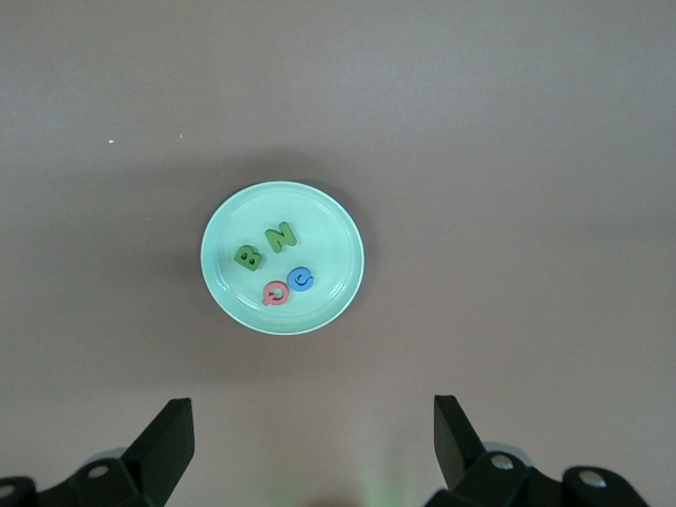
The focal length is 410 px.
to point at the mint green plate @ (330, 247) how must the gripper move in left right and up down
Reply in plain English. Relative to where the gripper currently aims, the mint green plate lies 0.0 in right and 1.1 in up.
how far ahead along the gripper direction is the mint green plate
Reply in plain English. The along-axis distance from the fingertips to the mint green plate works out to 14.1 in.
